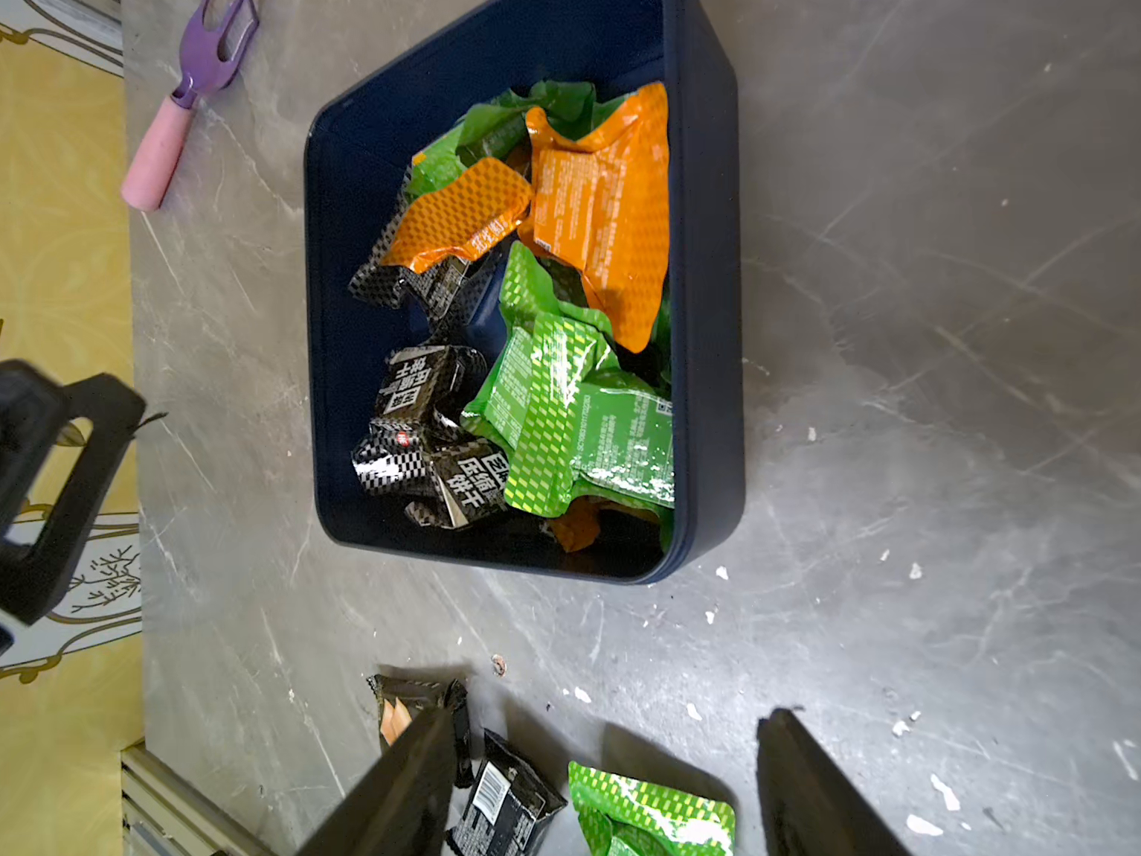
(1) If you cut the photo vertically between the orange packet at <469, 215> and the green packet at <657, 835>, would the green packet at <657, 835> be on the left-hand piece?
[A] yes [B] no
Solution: [B] no
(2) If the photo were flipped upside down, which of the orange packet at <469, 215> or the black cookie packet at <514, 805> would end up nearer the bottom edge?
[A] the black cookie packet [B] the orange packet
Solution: [B] the orange packet
